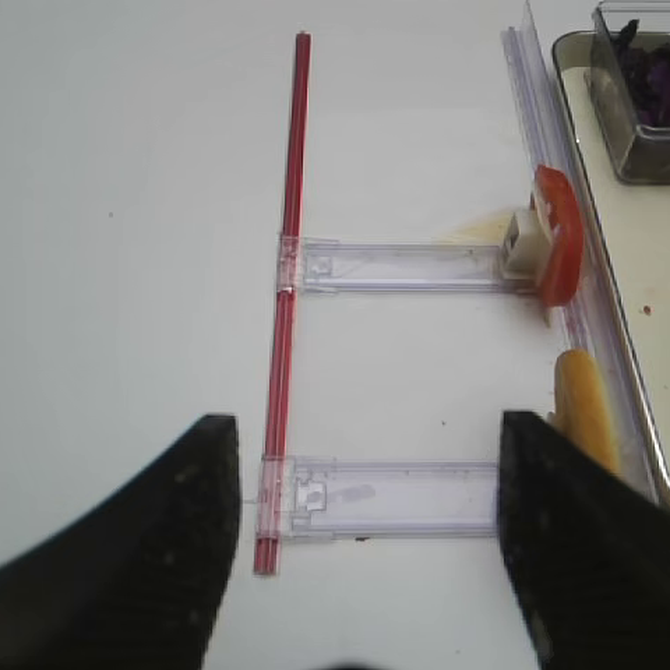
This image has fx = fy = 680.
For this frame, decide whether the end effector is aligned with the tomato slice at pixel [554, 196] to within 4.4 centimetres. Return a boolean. false
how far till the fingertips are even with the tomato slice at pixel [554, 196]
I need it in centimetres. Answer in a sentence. Along the gripper's pointing direction, the tomato slice at pixel [554, 196] lies ahead of the fingertips by 26.5 centimetres.
